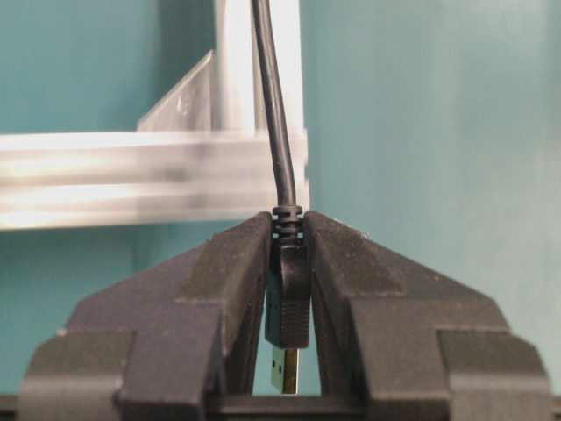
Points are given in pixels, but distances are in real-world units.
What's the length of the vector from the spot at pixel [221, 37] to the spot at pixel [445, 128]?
~4.0 inches
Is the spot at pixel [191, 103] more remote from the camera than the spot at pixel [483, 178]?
no
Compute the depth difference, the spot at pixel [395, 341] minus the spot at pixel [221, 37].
Estimated -5.0 inches.
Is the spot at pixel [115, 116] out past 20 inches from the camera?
no
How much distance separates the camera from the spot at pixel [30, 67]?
Somewhere near 8.5 inches.
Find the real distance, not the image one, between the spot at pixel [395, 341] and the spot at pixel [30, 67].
They're about 7.7 inches apart.
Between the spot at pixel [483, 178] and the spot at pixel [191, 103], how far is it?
Estimated: 5.0 inches.
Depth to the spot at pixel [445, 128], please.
Maybe 9.3 inches.
